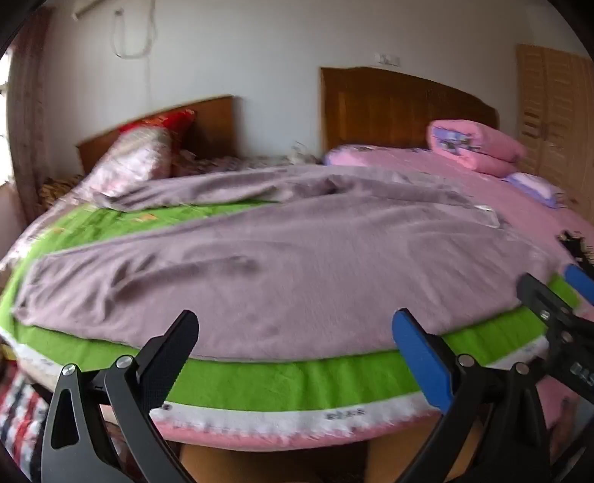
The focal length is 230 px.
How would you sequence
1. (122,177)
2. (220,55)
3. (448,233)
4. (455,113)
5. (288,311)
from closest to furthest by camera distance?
(288,311)
(448,233)
(122,177)
(220,55)
(455,113)

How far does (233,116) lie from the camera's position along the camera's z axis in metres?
1.439

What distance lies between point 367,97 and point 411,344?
1673mm

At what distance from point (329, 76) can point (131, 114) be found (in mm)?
1503

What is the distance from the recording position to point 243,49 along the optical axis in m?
1.197

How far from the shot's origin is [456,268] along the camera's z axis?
0.207m

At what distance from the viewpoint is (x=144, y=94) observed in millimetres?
1237

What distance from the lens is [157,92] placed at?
1.255m

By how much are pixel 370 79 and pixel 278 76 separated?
2.082 ft

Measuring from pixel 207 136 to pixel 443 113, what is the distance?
1.785 metres

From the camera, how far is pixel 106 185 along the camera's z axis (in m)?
1.021

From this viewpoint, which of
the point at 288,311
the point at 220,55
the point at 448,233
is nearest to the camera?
the point at 288,311

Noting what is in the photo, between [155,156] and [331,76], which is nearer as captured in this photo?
[155,156]

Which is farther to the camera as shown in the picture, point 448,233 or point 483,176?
point 483,176

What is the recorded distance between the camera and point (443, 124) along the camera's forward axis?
1253 mm

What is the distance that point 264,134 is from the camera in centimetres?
154.8

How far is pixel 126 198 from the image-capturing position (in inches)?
17.39

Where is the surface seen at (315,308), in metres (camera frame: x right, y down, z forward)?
(0.014, 0.051, 0.177)

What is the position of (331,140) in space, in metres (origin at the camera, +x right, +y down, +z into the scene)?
(0.232, -0.685, 1.478)

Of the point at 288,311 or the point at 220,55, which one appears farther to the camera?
the point at 220,55

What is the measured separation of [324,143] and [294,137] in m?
0.228

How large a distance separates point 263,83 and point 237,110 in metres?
0.272

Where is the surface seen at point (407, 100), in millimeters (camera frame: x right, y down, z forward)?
(793, -1015, 1338)
